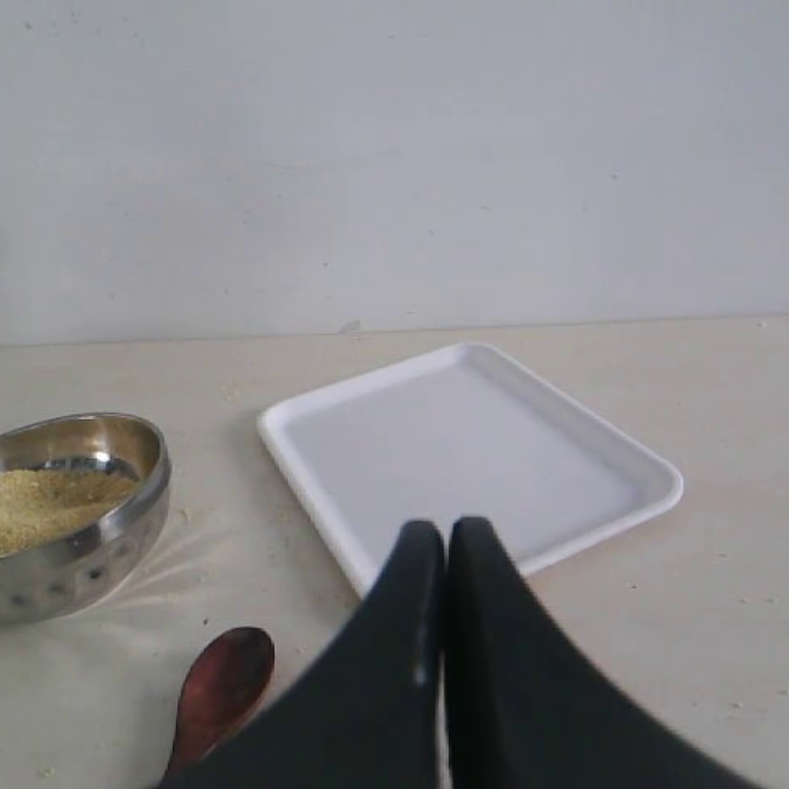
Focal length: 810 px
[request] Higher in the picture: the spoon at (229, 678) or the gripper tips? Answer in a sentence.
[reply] In the picture, the gripper tips appear higher than the spoon at (229, 678).
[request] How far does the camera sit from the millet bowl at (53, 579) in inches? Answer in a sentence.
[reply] Measured from the camera, the millet bowl at (53, 579) is 15.8 inches away.
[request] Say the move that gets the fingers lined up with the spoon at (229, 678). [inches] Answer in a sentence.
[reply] Aiming the tool tip at the spoon at (229, 678) without moving forward requires 3.9 inches to the left and 7.8 inches down.
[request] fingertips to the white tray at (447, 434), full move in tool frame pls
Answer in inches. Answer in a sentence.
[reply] The hand-frame displacement from the fingertips to the white tray at (447, 434) is 0.1 inches to the right, 6.6 inches down and 15.7 inches forward.
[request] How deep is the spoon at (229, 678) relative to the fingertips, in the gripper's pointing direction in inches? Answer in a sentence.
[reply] Ignoring sideways offset, the spoon at (229, 678) is ahead of the fingertips along the gripper's pointing direction by 7.9 inches.
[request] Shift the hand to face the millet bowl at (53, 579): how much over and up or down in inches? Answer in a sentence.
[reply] The planar move that aligns the end effector with the millet bowl at (53, 579) is 7.5 inches to the left and 6.6 inches down.
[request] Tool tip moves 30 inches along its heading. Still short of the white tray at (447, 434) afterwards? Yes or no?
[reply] no
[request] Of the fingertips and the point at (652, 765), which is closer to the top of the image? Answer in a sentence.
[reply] The fingertips are closer to the top edge than the point at (652, 765).
